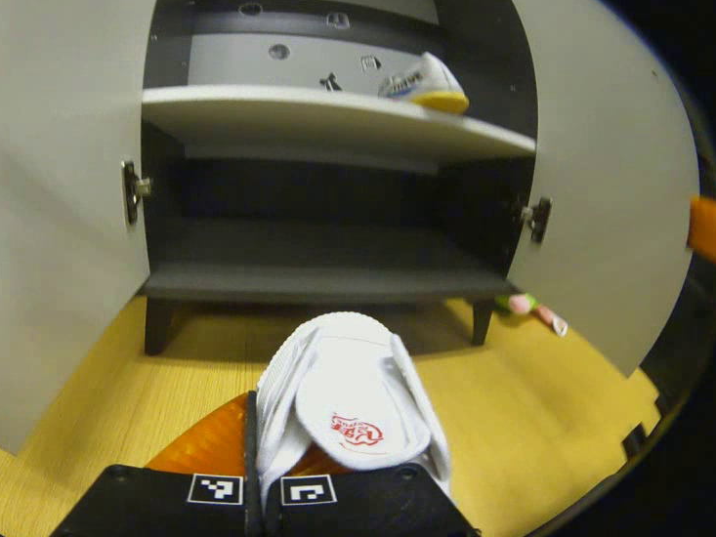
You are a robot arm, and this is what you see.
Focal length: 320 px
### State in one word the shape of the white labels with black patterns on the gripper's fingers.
Rectangular

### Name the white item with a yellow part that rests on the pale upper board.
It is a shoe.

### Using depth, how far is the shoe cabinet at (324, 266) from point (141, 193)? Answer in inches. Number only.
8.5

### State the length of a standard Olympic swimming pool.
A standard Olympic swimming pool is 50 metres long.

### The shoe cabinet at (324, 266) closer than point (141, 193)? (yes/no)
No.

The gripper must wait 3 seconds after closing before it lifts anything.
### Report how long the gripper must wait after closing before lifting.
It must wait 3 seconds.

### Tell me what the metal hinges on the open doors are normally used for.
They are used to attach the doors and let them swing open and closed.

